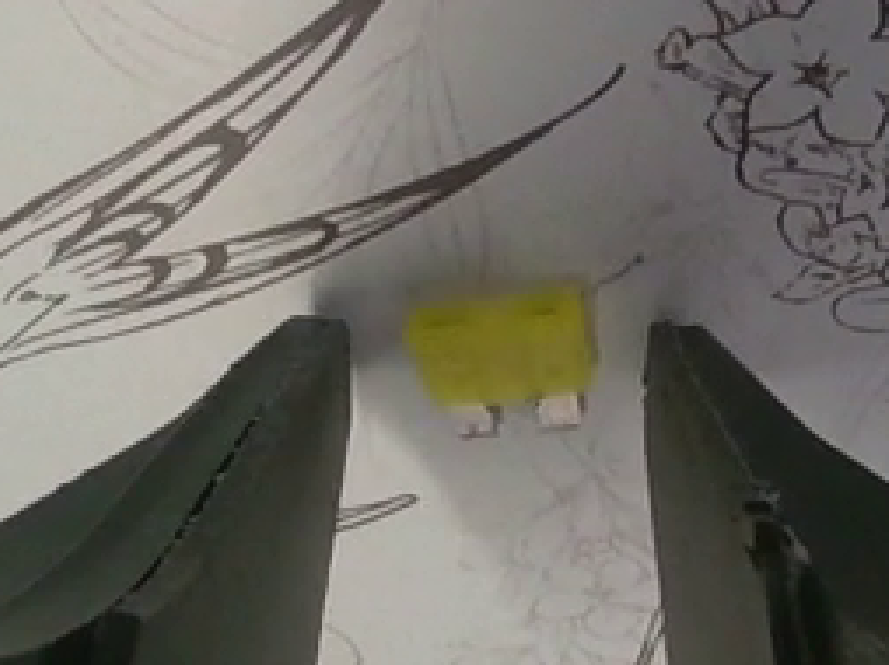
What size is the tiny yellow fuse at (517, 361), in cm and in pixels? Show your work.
Physical span ≈ 1.9 cm
Edge pixels: (422, 375), (592, 351)
Span in the image = sqrt((592 - 422)^2 + (375 - 351)^2) = 172 px
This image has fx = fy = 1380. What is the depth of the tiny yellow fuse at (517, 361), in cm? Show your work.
Distance from the camera = focal length * physical span / span in the image = 1380 * 1.9 / 172 = 15.2 cm
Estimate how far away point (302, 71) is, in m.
0.134
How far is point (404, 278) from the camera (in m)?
0.148
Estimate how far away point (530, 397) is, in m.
0.154
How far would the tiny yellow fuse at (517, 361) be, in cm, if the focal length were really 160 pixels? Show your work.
Distance from the camera = focal length * physical span / span in the image = 160 * 1.9 / 172 = 1.8 cm
